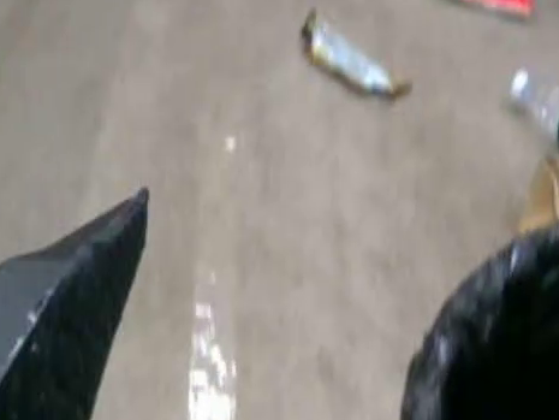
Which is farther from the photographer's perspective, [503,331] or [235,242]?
[235,242]

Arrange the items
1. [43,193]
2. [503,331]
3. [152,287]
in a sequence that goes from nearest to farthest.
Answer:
[503,331], [152,287], [43,193]

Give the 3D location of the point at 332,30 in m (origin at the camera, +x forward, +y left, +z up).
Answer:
(0.903, -0.084, 0.206)

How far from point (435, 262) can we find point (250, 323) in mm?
206

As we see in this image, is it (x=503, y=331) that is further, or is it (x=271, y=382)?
(x=271, y=382)

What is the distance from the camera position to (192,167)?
0.723m

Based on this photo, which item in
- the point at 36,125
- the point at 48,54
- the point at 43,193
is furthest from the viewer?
the point at 48,54

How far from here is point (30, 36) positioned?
36.23 inches

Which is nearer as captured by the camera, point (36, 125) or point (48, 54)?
point (36, 125)

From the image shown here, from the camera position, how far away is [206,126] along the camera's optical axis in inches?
30.50

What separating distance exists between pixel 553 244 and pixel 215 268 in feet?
1.409

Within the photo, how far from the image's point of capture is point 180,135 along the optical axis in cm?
76.2

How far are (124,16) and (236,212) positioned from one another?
0.428m

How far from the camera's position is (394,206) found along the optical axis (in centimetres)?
68.1

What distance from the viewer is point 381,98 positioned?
82.6 centimetres

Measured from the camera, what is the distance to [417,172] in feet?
2.364

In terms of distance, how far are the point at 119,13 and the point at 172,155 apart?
325 mm

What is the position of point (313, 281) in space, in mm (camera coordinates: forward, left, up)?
(609, -37, -55)

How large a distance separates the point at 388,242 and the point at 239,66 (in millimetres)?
344

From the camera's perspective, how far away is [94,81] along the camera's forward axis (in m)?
0.843

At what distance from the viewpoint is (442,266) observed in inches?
24.43

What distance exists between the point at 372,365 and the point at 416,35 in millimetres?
528

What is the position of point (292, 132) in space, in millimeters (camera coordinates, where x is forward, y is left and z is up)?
(770, -19, 75)
